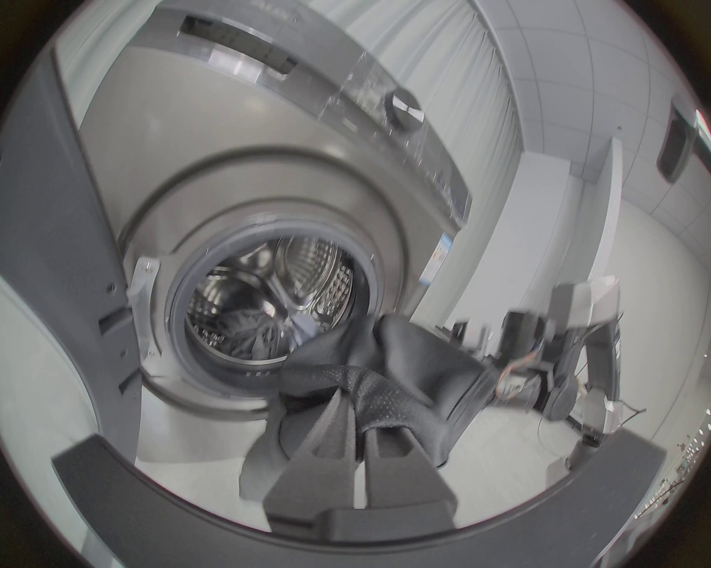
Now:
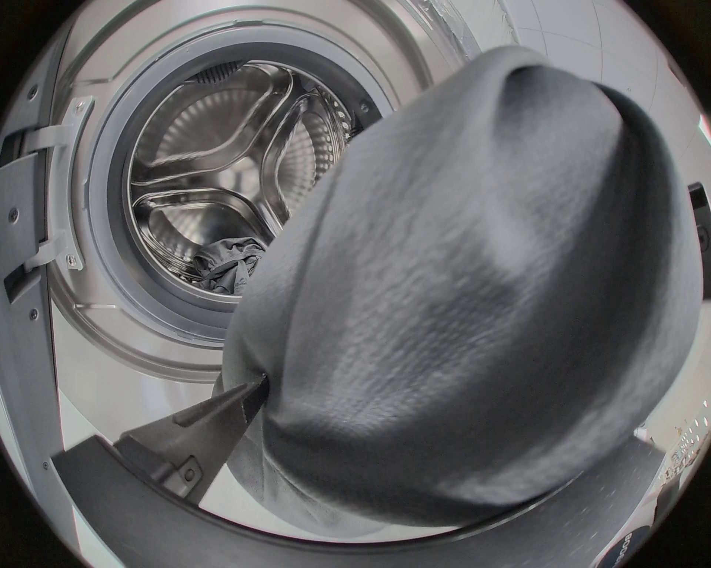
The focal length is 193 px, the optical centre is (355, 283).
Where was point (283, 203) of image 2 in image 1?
[289, 276]
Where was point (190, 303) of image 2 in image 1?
[223, 368]
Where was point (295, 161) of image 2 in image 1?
[301, 243]
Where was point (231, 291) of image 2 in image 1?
[249, 354]
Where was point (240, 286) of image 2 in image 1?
[257, 352]
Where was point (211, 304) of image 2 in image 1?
[236, 367]
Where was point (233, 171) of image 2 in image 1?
[251, 252]
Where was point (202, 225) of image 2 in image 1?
[223, 290]
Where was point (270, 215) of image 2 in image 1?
[279, 285]
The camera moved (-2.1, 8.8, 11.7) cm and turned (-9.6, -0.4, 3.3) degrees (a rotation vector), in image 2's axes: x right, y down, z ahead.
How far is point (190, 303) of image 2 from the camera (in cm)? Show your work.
Same point in image 1: (223, 368)
Lens distortion: too large to triangulate
Estimated depth ~ 18.4 cm
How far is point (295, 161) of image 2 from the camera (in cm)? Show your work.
Same point in image 1: (301, 243)
Lens distortion: too large to triangulate
Estimated depth ~ 38.4 cm
